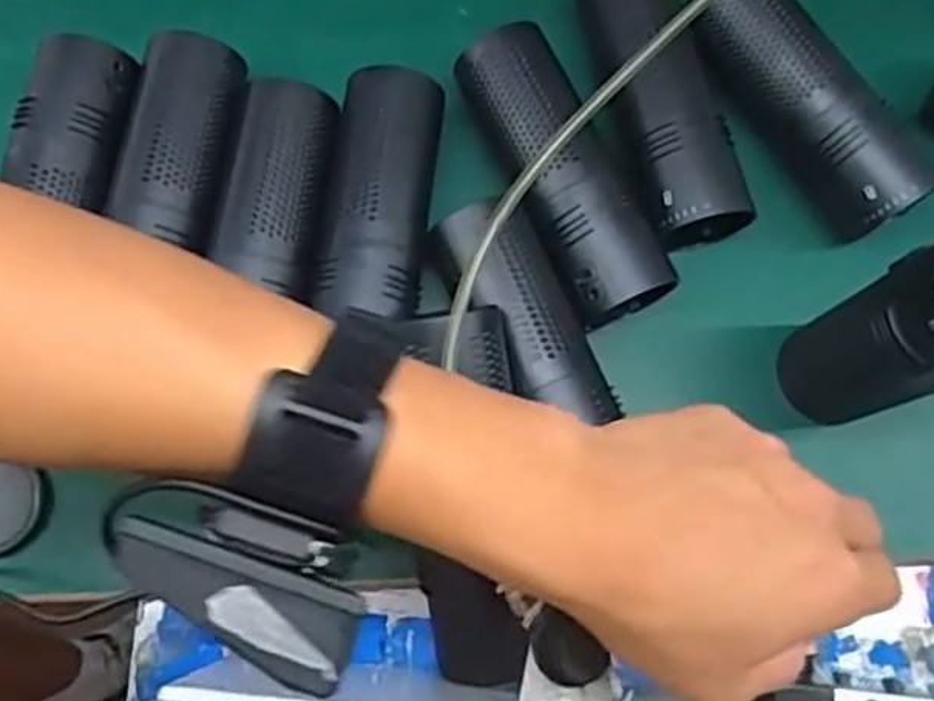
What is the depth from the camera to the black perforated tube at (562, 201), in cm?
48.4
